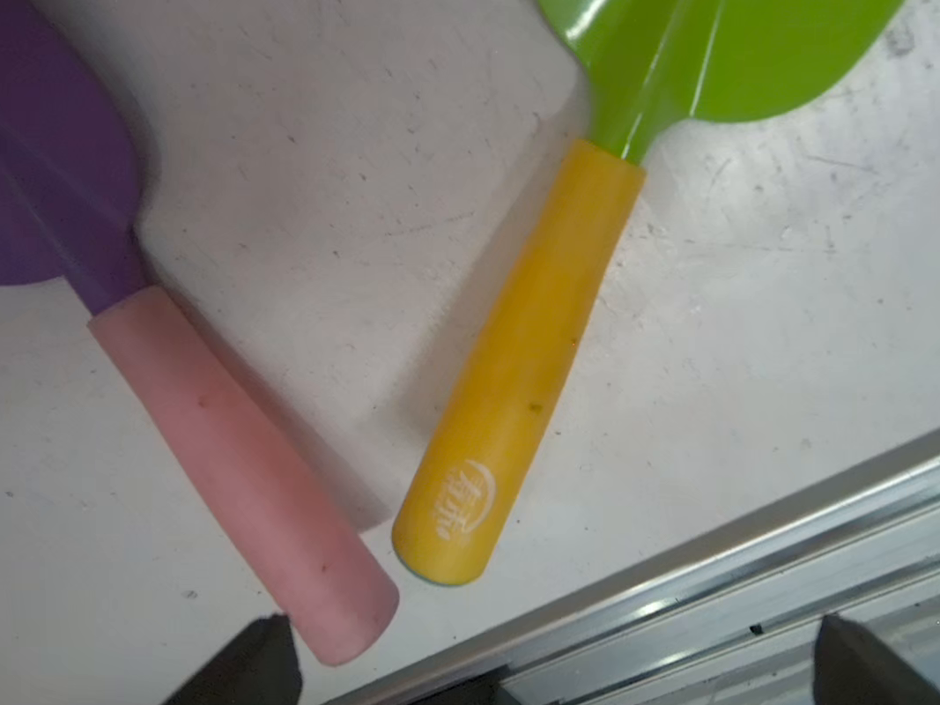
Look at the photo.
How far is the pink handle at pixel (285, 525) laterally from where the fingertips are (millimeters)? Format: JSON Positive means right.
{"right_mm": -65}
